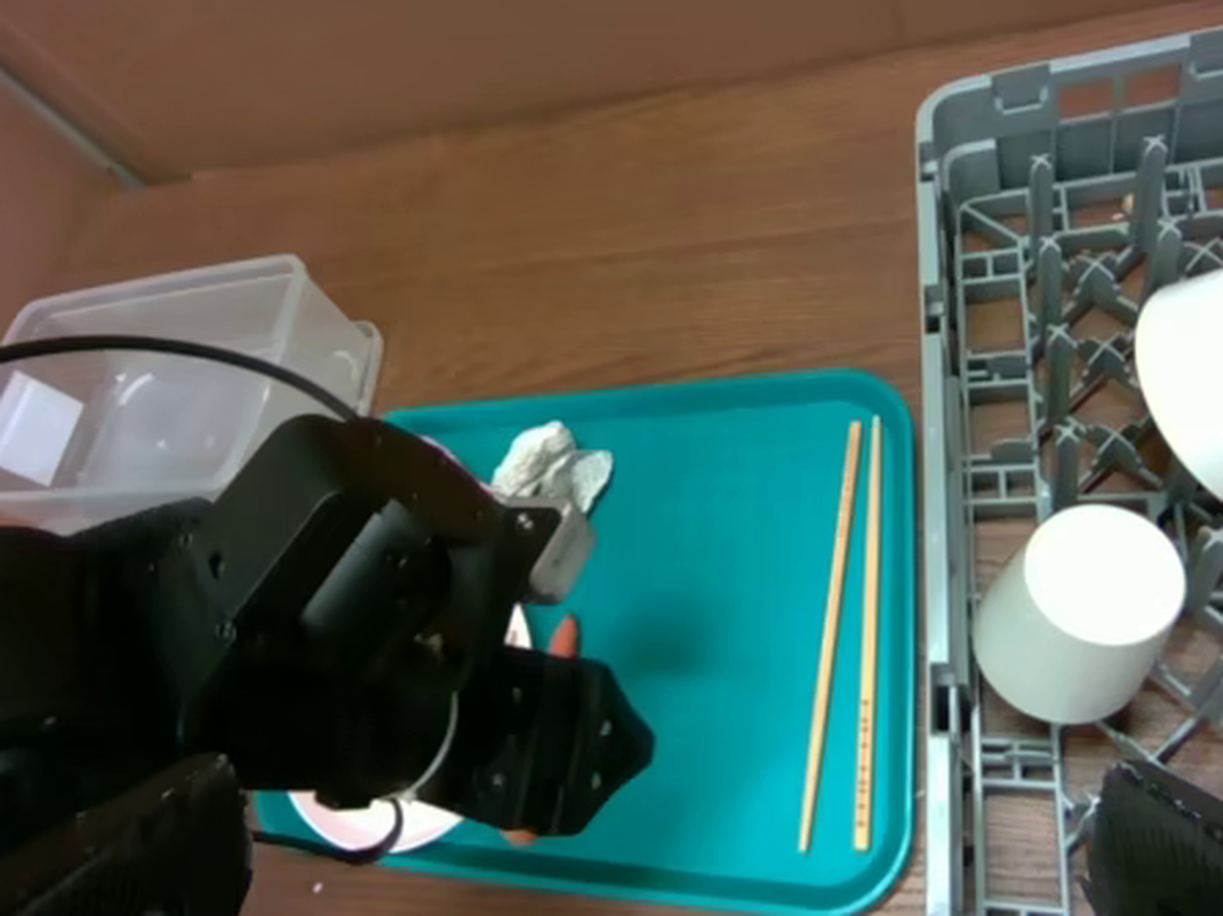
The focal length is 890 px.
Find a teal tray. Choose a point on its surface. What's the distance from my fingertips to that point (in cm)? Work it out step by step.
Where the fingertips would meet: pixel (665, 805), depth ≈ 9.5 cm
Teal tray: pixel (695, 601), depth ≈ 52.3 cm
Ahead = object depth - fingertip depth = 52.3 - 9.5 = 42.8 cm
Right of the fingertips ≈ 1.7 cm
Down from the fingertips ≈ 3.7 cm
Straight-line distance = √(ahead² + right² + down²) = √(42.8² + 1.7² + 3.7²) = 43.0 cm
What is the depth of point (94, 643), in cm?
23.0
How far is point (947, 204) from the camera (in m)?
0.525
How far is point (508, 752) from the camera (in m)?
0.332
